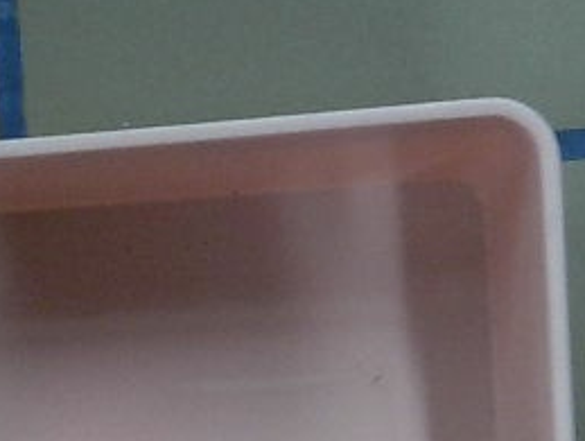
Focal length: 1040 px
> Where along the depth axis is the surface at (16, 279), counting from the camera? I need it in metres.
0.352 m.
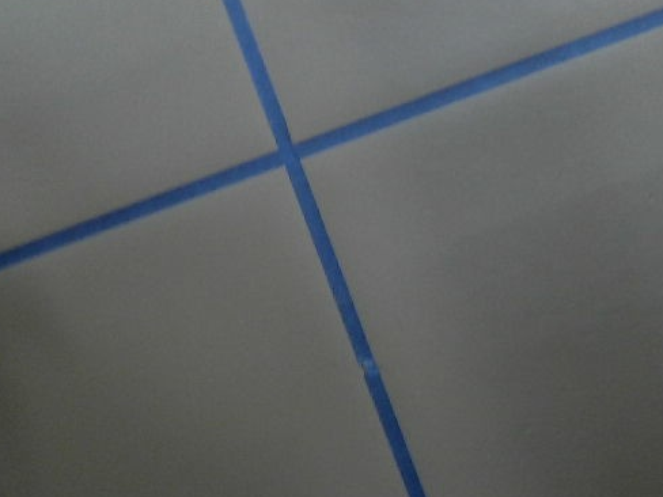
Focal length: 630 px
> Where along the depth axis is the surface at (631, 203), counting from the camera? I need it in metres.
0.361 m.
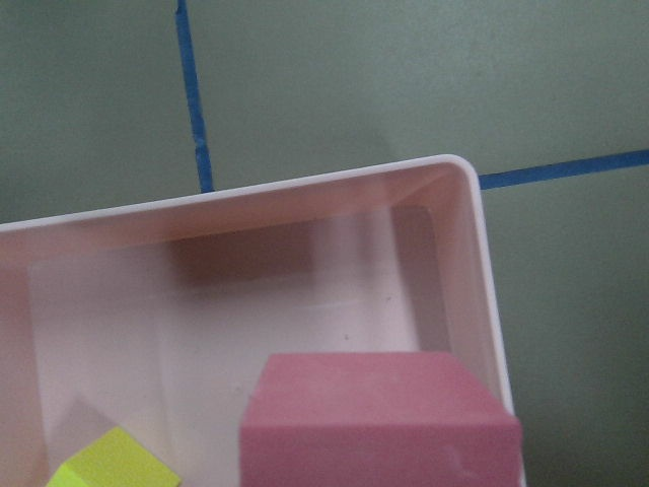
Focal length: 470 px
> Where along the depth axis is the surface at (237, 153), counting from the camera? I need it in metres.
0.344 m.
